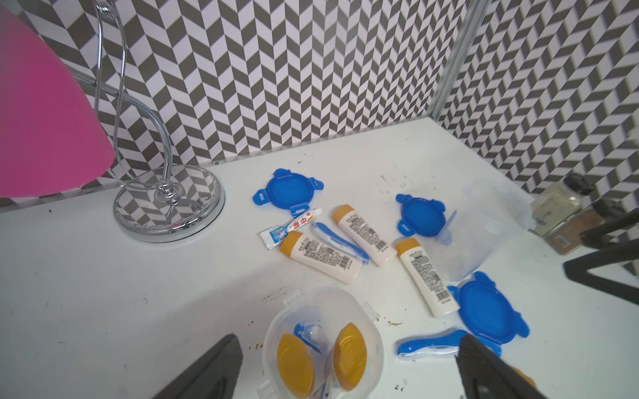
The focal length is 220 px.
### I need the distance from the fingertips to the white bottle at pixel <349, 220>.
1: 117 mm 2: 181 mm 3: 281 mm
3: 281 mm

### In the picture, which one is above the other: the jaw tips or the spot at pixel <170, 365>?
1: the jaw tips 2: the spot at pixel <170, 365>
1: the jaw tips

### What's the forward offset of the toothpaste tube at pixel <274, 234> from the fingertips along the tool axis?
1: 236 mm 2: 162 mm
1: 236 mm

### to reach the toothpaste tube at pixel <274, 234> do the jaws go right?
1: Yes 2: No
2: No

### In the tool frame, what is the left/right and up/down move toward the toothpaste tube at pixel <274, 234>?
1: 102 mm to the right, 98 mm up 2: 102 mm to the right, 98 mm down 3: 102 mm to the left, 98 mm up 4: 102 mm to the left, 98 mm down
4: 102 mm to the left, 98 mm down

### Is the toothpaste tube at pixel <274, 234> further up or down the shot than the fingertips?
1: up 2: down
1: up

